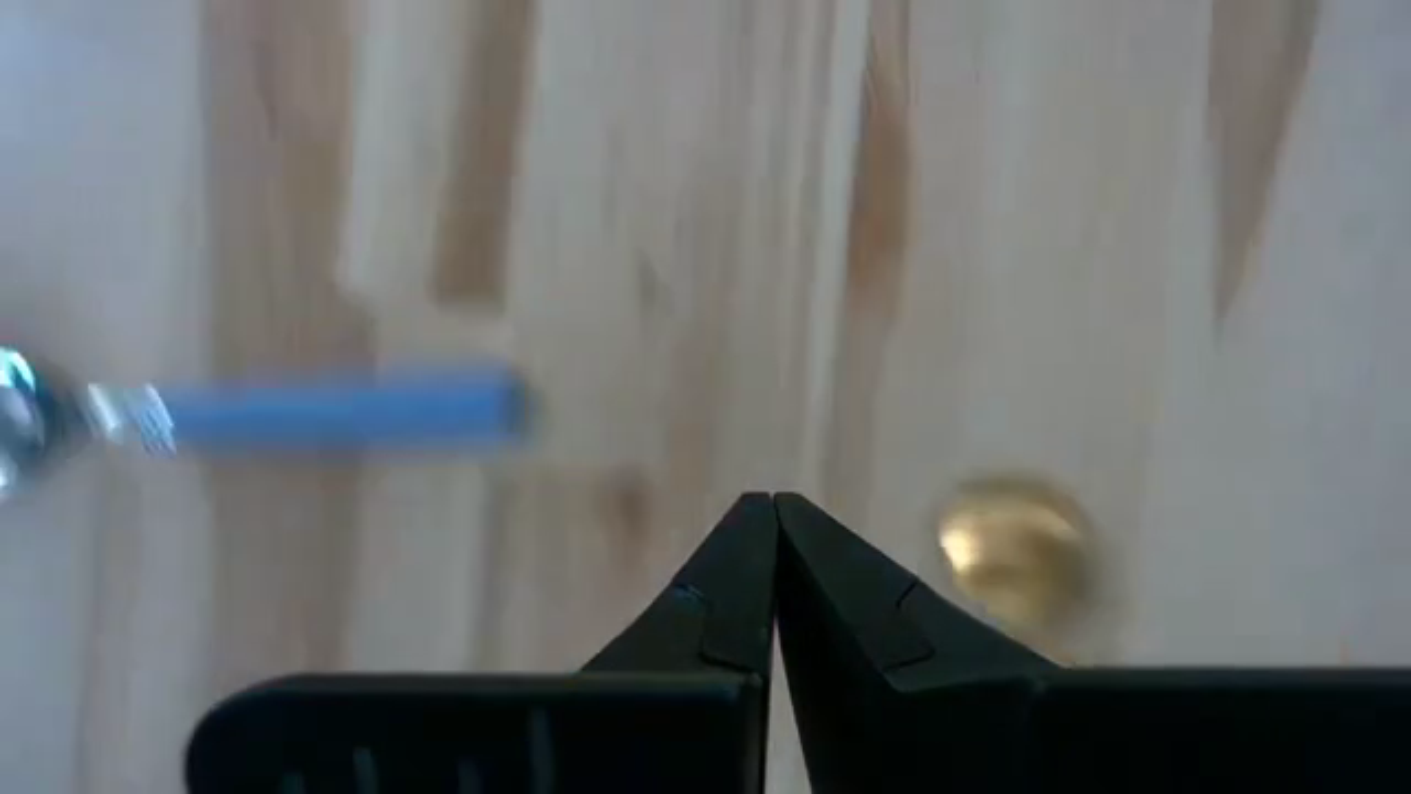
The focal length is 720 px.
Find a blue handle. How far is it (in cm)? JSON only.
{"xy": [428, 409], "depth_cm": 18.5}
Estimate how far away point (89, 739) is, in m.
0.183
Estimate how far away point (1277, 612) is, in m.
0.196
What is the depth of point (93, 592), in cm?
18.3
